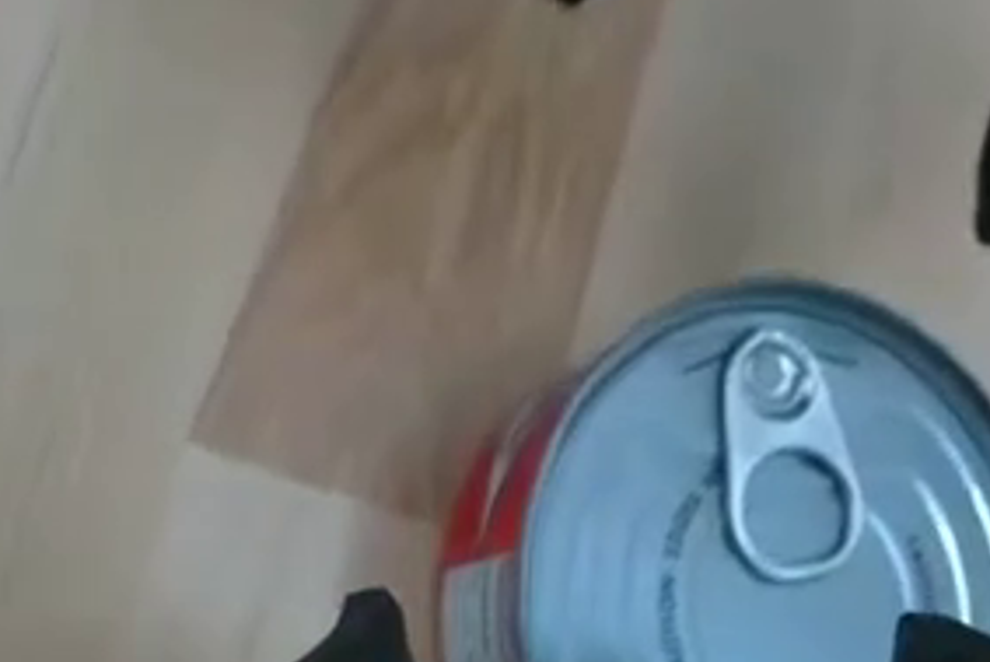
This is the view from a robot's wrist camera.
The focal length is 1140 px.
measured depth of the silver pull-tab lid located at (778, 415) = 14.4 cm
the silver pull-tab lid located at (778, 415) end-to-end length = 3.1 cm
